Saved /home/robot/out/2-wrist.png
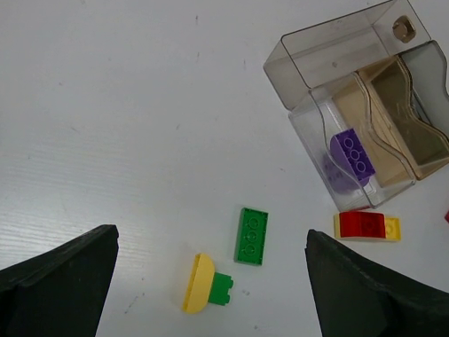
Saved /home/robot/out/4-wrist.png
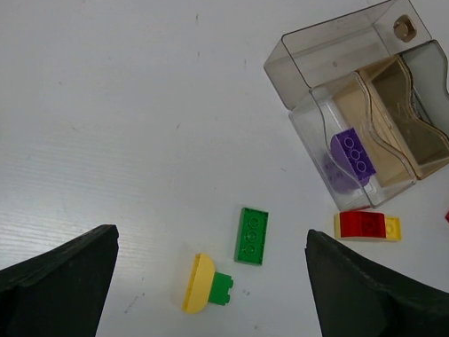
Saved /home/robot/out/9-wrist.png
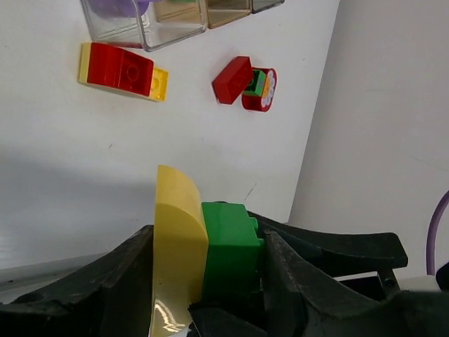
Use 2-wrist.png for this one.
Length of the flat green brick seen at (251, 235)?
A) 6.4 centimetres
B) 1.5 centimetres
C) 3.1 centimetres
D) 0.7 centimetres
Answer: A) 6.4 centimetres
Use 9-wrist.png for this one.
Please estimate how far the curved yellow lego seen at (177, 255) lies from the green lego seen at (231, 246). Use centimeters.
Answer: 1.9 centimetres
